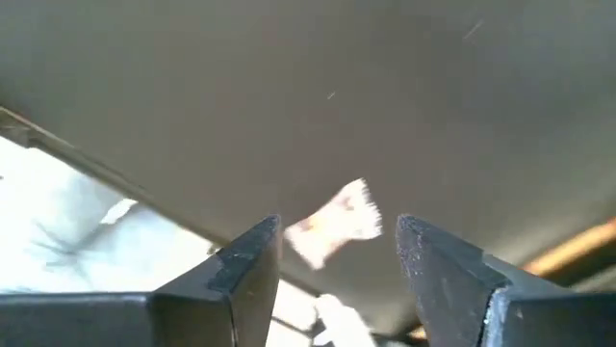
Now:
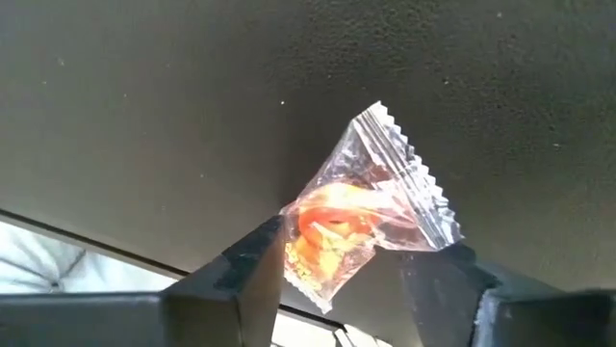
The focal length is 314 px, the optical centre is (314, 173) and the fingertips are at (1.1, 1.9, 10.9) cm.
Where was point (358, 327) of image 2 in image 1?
[338, 295]
